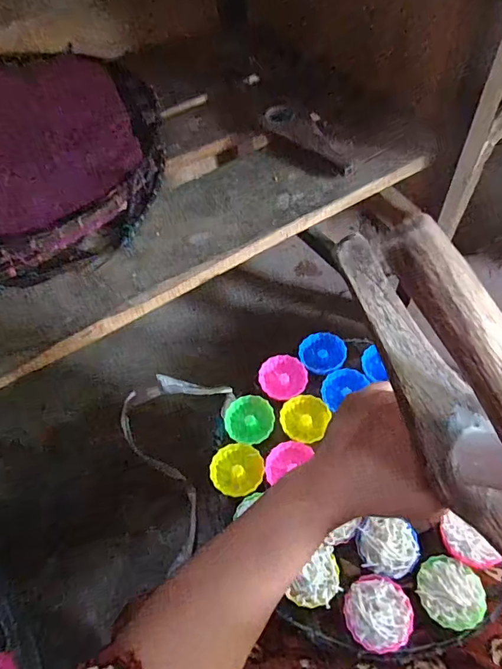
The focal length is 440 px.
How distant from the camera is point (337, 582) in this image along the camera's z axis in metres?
0.434

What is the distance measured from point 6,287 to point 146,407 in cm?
44.1

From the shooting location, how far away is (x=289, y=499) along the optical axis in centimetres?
29.7

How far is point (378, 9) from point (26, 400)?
0.892 meters

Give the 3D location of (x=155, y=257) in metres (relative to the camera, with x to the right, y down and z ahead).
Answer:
(-0.100, -0.081, 0.465)

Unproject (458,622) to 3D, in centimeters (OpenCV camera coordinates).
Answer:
(19.1, 26.6, 40.9)

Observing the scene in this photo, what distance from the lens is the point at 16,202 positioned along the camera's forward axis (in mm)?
473

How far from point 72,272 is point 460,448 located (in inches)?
15.56

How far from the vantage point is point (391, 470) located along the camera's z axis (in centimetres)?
27.6

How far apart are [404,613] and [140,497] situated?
0.481m

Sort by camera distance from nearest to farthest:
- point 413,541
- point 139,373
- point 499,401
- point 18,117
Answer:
point 499,401 < point 413,541 < point 18,117 < point 139,373

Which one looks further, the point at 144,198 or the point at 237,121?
the point at 237,121

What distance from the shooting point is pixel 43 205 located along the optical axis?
47.1 cm

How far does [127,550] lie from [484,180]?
1.267 m

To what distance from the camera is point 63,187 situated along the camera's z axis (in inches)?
19.23

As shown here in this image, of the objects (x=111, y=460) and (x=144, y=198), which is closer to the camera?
(x=144, y=198)

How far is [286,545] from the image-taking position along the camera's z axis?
28.8 cm

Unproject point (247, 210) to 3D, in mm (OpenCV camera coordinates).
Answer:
(-4, -142, 506)

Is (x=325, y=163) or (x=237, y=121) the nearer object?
(x=325, y=163)

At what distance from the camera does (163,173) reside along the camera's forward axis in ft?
1.776

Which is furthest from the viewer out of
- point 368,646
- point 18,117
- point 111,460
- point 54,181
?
point 111,460

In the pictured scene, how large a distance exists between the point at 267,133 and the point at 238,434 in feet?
1.278

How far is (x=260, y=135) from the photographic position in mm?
572
